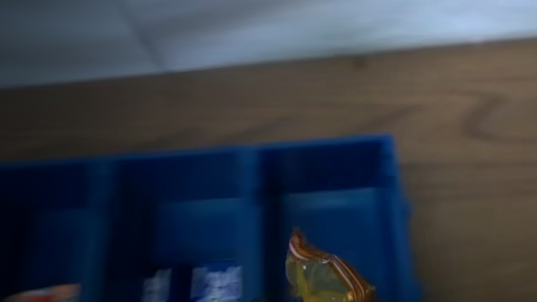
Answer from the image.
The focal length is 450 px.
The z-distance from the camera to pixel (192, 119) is forty-three centimetres.
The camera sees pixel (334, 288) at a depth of eight centimetres.
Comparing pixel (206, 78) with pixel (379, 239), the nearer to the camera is pixel (379, 239).
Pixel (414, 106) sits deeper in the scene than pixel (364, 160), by eight centimetres.
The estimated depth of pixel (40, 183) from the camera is thirty-five centimetres.
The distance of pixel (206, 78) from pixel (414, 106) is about twenty centimetres.
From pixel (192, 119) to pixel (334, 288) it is thirty-six centimetres.
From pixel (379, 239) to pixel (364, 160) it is seven centimetres.
